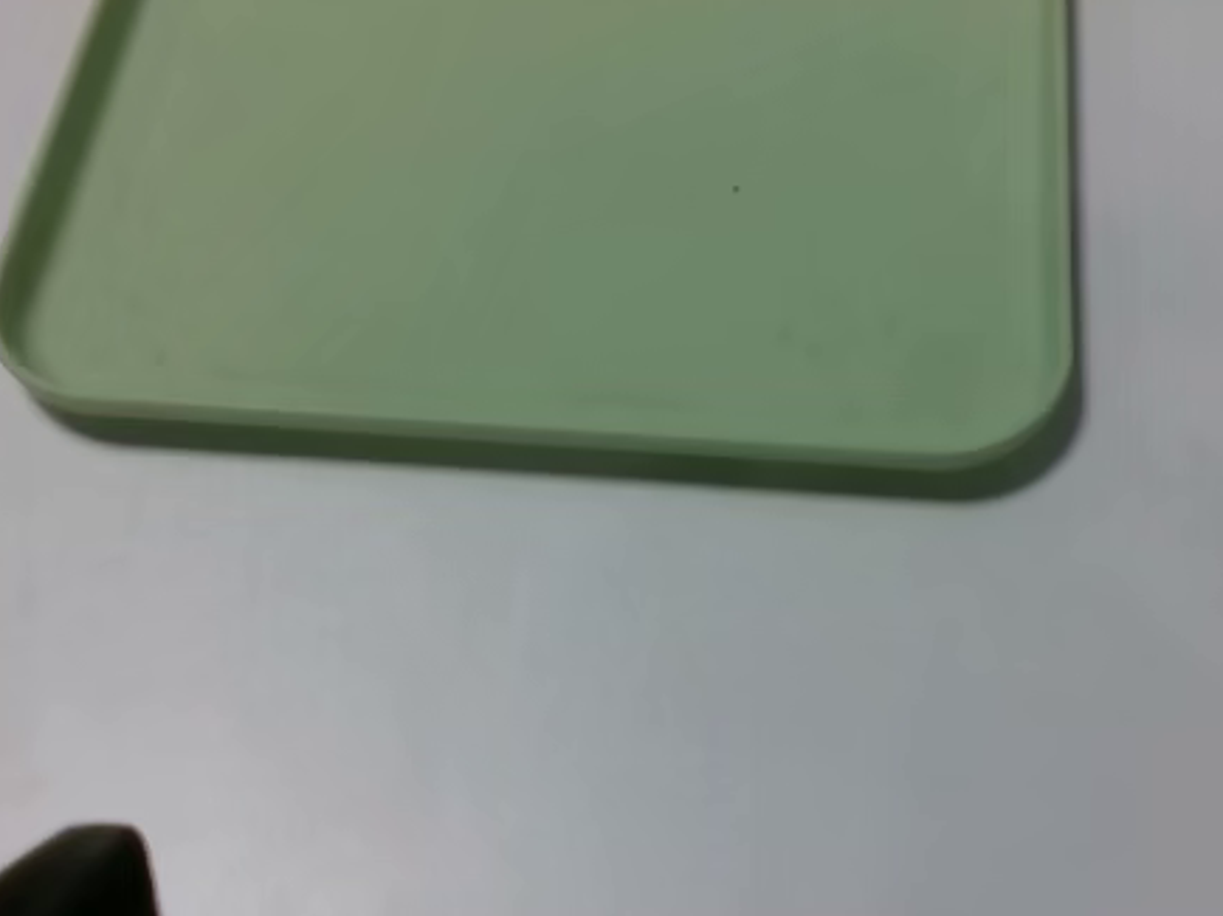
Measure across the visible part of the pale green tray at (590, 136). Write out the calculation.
True size ≈ 26.9 cm
Edge pixels: (46, 147), (1066, 147)
Size in the image = 1066 - 46 = 1020 px
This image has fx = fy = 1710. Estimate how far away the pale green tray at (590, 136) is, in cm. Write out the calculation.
Distance = focal length × true size / size in the image = 1710 × 26.9 / 1020 = 45.1 cm
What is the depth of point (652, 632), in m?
0.39
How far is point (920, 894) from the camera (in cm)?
35.8
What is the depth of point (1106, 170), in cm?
45.8
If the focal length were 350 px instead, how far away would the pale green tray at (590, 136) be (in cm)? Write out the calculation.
Distance = focal length × true size / size in the image = 350 × 26.9 / 1020 = 9.2 cm
